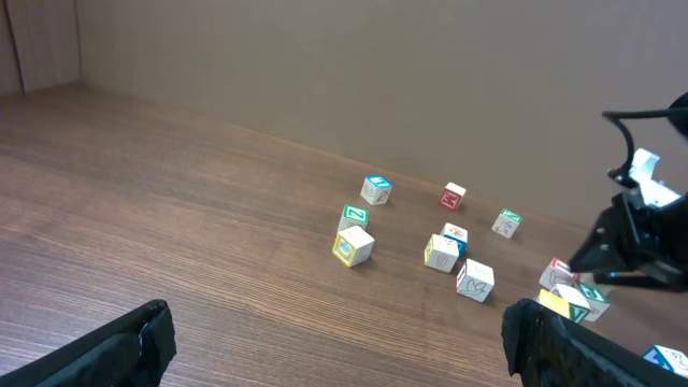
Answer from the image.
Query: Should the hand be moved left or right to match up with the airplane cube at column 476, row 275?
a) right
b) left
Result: a
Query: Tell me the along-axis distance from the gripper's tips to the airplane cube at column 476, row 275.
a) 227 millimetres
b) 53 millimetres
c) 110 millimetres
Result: a
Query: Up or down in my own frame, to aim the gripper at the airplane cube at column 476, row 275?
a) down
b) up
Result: a
